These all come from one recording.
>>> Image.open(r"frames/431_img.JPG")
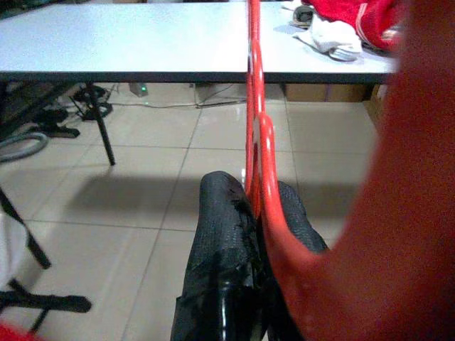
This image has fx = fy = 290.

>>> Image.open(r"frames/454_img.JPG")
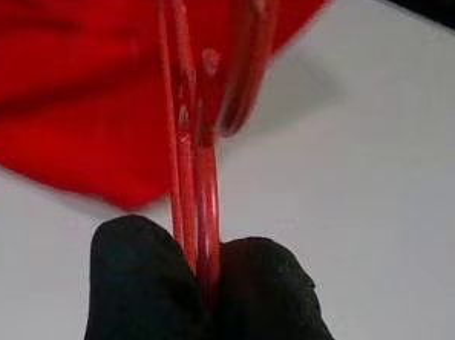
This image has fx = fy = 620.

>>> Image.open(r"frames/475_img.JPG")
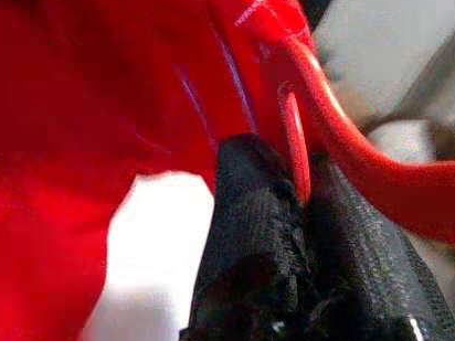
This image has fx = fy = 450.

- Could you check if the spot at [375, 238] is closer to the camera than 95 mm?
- Yep.
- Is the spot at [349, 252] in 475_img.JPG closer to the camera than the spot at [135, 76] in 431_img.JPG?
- Yep.
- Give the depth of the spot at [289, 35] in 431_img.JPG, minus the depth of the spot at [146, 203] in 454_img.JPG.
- 229 mm.
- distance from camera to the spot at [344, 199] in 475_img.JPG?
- ~65 mm.
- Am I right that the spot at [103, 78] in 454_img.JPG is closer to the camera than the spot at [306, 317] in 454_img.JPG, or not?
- Nope.
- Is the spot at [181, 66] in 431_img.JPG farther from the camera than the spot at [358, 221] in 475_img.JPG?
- Yep.
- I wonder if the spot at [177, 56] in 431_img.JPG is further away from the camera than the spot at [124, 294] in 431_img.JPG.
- Nope.
